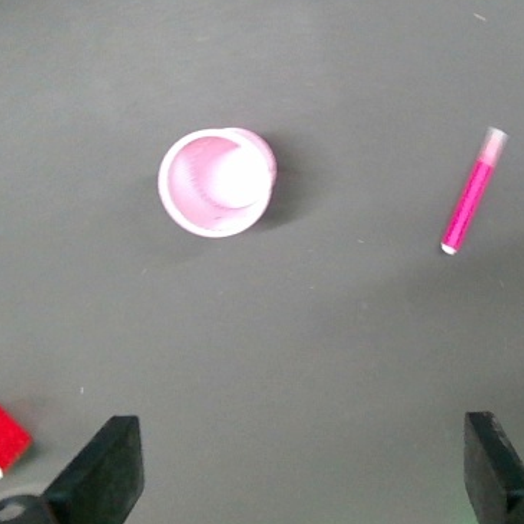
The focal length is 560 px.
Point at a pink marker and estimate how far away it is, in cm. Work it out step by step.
Location: (484, 165)
Endpoints: (447, 253), (500, 129)
Apparent span = sqrt((500 - 447)**2 + (253 - 129)**2) = 135 px
Physical span ~ 13.6 cm
Distance = focal length * physical span / apparent span = 560 * 13.6 / 135 = 56.4 cm
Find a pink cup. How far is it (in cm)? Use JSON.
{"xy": [216, 177], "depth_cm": 55.2}
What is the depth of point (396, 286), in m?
0.592
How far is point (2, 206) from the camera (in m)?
0.556
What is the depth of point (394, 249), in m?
0.582
